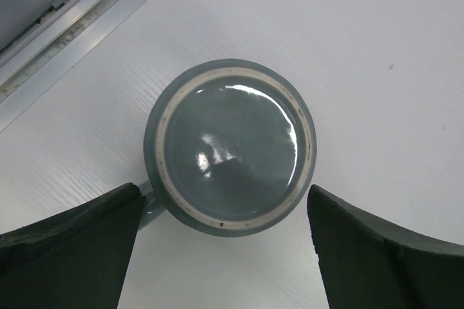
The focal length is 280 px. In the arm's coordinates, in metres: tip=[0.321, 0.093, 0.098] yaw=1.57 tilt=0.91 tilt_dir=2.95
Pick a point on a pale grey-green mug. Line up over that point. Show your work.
Pale grey-green mug: at (231, 147)
Spot straight below the gripper: (220, 187)
Offset right in the image ≈ 0.006 m
Offset up in the image ≈ 0.022 m
Image right, in the arm's axes = (cos(yaw), sin(yaw)) = (cos(1.57), sin(1.57)) = (0.001, 1.000)
Image up, in the arm's axes = (-sin(yaw), cos(yaw)) = (-1.000, 0.001)
Move = offset right · image right + offset up · image up = 0.006 · (0.001, 1.000) + 0.022 · (-1.000, 0.001) = (-0.022, 0.006) m
Goal = tip + move = (0.321, 0.093) + (-0.022, 0.006) = (0.299, 0.099) m
Length of the move = √((-0.022)² + 0.006²) = 0.023 m
Already lined up (within 0.02 m)? 0.023 ≥ 0.02, so no
